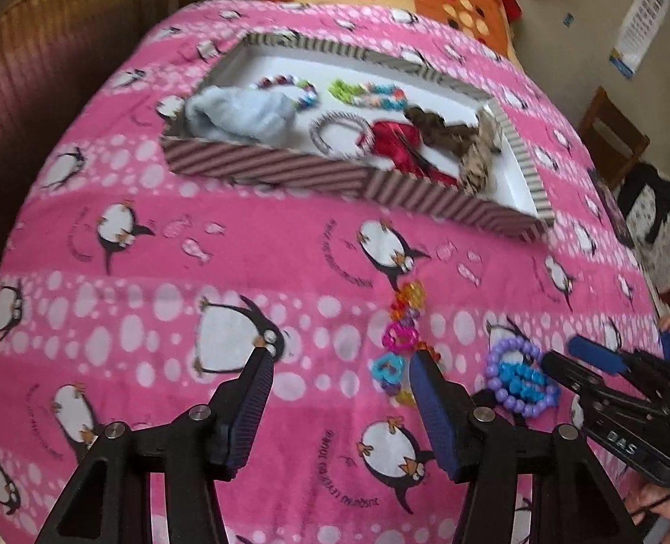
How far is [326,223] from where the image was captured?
0.206m

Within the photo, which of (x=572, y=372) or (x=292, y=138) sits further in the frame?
(x=292, y=138)

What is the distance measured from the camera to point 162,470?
0.197 feet

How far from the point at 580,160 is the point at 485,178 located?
366 millimetres

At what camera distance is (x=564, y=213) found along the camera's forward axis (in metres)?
0.297

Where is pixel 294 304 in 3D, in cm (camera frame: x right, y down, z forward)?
(-2.4, 1.9, 17.5)

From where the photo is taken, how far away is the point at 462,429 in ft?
0.228

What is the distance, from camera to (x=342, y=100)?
0.903 feet

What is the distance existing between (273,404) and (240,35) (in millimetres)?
451

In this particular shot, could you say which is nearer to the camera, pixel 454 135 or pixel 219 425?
pixel 219 425

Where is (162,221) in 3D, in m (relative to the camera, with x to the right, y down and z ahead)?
(-0.118, -0.035, 0.181)

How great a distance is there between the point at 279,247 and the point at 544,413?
235 mm

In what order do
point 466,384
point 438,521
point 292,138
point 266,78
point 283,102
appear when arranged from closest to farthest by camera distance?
1. point 438,521
2. point 466,384
3. point 283,102
4. point 292,138
5. point 266,78

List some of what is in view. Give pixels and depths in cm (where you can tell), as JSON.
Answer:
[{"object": "wooden chair", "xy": [613, 135]}, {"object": "striped box", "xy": [294, 172], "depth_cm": 19.8}, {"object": "pink penguin blanket", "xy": [147, 277], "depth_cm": 16.2}]

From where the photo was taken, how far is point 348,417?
6.06 inches

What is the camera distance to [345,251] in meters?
0.199

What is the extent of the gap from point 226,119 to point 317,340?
16.7 cm

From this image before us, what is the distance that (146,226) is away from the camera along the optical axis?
17.7cm
